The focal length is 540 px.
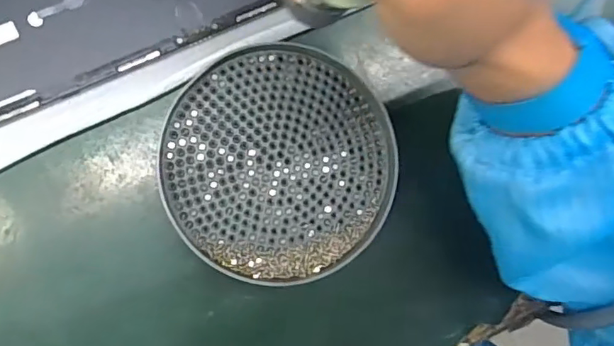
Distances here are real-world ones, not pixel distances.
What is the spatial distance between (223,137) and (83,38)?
0.079 metres

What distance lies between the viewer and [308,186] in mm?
266

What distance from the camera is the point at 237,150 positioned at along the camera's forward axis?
0.855 ft

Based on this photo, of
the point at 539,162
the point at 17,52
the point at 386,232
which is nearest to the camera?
the point at 539,162

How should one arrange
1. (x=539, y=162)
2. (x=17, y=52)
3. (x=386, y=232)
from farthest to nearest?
(x=386, y=232) > (x=17, y=52) > (x=539, y=162)

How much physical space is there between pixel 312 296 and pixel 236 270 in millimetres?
47

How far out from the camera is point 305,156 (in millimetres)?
266

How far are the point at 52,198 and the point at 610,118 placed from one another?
0.236 metres

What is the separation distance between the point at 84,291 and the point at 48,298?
16 mm

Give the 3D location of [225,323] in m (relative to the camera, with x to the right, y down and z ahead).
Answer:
(-0.040, 0.075, 0.266)

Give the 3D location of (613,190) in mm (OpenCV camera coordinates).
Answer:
(107, 6, 187)

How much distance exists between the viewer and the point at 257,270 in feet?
0.841

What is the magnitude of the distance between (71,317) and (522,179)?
0.209 metres

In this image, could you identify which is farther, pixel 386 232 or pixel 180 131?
pixel 386 232

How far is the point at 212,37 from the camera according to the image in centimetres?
26.0

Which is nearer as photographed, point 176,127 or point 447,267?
point 176,127

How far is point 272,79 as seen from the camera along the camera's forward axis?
0.264m

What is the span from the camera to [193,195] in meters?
0.256

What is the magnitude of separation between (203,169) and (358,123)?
0.080 metres

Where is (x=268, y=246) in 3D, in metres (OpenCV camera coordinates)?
(-0.019, 0.036, 0.262)

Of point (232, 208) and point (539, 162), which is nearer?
point (539, 162)

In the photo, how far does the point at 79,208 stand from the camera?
0.847 feet

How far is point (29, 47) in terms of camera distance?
248 mm
